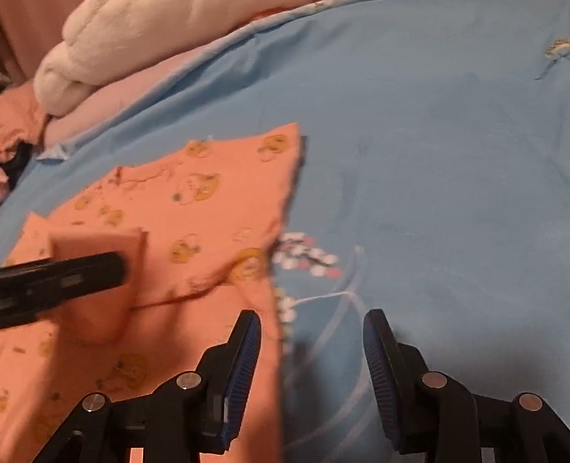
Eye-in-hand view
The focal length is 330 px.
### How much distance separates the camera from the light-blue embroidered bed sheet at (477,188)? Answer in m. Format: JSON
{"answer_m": 0.183}

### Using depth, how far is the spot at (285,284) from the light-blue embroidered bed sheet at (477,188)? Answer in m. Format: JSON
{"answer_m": 0.134}

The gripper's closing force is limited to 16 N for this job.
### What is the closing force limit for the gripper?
16 N

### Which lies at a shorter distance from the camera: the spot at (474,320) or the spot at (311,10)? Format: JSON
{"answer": "spot at (474,320)"}

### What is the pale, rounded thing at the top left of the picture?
It is a thick, soft-looking roll or bundle of pale cloth.

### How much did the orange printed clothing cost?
Can't tell from the photo.

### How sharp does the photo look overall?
It looks rather soft and slightly blurry, with little fine detail.

